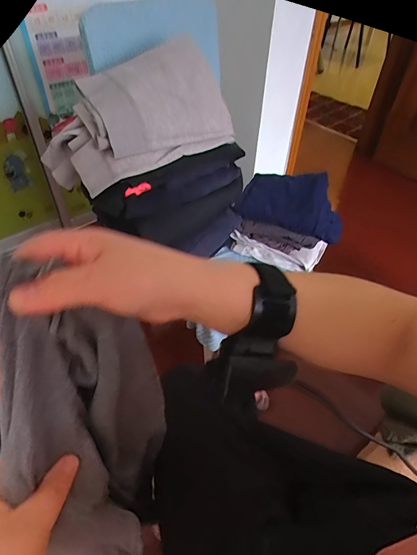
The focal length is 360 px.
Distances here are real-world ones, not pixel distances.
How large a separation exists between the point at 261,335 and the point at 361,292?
0.101 metres

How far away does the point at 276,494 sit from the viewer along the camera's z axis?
0.426 m

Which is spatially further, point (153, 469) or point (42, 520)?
point (153, 469)

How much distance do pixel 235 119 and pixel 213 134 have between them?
34.35 inches

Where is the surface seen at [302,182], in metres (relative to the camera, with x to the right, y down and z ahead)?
(0.240, -0.243, 0.913)

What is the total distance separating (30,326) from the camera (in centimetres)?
21.2

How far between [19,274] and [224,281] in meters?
0.126

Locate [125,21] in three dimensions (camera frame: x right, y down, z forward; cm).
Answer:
(-17.0, -52.7, 73.2)

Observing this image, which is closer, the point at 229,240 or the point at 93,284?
the point at 93,284

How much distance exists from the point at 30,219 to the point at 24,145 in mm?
350

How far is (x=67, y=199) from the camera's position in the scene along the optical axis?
1558mm

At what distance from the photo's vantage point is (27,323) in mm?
210

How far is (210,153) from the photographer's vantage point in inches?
29.53

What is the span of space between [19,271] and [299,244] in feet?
2.613

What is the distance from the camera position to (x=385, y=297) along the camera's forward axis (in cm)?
30.0

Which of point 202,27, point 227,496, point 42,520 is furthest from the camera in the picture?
point 202,27

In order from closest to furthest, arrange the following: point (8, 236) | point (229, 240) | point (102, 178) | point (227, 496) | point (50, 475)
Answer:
point (50, 475) → point (227, 496) → point (102, 178) → point (229, 240) → point (8, 236)

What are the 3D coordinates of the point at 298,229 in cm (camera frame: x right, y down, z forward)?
(22.1, -11.9, 87.4)

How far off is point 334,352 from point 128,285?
18.1cm

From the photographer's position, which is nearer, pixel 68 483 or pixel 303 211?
pixel 68 483

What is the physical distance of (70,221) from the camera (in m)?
1.652

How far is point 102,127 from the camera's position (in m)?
0.647

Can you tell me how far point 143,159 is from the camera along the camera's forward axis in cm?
66.4
